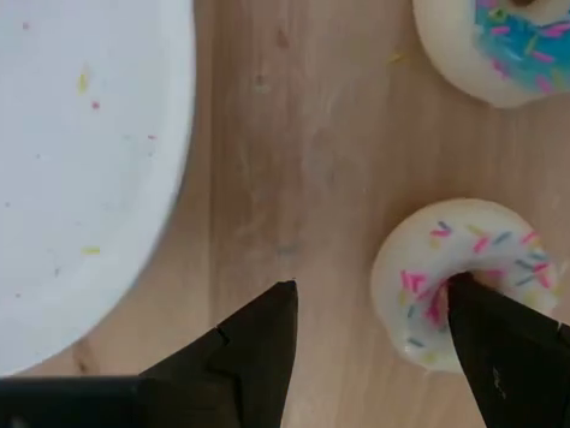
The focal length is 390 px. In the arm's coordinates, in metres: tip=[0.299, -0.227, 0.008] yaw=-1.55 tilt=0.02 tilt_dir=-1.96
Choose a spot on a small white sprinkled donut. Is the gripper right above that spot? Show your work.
Small white sprinkled donut: at (475, 259)
Spot straight below the gripper: (369, 288)
Offset right in the picture ≈ 0.025 m
Offset up in the picture ≈ 0.013 m
Picture right, in the arm's axes = (cos(yaw), sin(yaw)) = (cos(-1.55), sin(-1.55)) = (0.021, -1.000)
Picture up, in the arm's axes = (-sin(yaw), cos(yaw)) = (1.000, 0.021)
Move = offset right × picture right + offset up × picture up = 0.025 × (0.021, -1.000) + 0.013 × (1.000, 0.021) = (0.014, -0.025) m
Goal = tip + move = (0.299, -0.227) + (0.014, -0.025) = (0.313, -0.252) m
Length of the move = √(0.014² + (-0.025)²) = 0.029 m
Lined up (within 0.02 m)? 0.029 ≥ 0.02, so no
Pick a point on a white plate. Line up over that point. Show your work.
White plate: at (41, 180)
Spot straight below the gripper: (369, 288)
Offset right in the picture ≈ -0.091 m
Offset up in the picture ≈ 0.030 m
Picture right, in the arm's axes = (cos(yaw), sin(yaw)) = (cos(-1.55), sin(-1.55)) = (0.021, -1.000)
Picture up, in the arm's axes = (-sin(yaw), cos(yaw)) = (1.000, 0.021)
Move = offset right × picture right + offset up × picture up = -0.091 × (0.021, -1.000) + 0.030 × (1.000, 0.021) = (0.028, 0.092) m
Goal = tip + move = (0.299, -0.227) + (0.028, 0.092) = (0.327, -0.135) m
Length of the move = √(0.028² + 0.092²) = 0.096 m
Lined up already (within 0.02 m)? 0.096 ≥ 0.02, so no
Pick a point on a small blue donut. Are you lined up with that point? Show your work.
Small blue donut: at (535, 42)
Spot straight below the gripper: (369, 288)
Offset right in the picture ≈ 0.031 m
Offset up in the picture ≈ 0.063 m
Picture right, in the arm's axes = (cos(yaw), sin(yaw)) = (cos(-1.55), sin(-1.55)) = (0.021, -1.000)
Picture up, in the arm's axes = (-sin(yaw), cos(yaw)) = (1.000, 0.021)
Move = offset right × picture right + offset up × picture up = 0.031 × (0.021, -1.000) + 0.063 × (1.000, 0.021) = (0.064, -0.030) m
Goal = tip + move = (0.299, -0.227) + (0.064, -0.030) = (0.363, -0.257) m
Length of the move = √(0.064² + (-0.030)²) = 0.071 m
Lined up (within 0.02 m)? 0.071 ≥ 0.02, so no
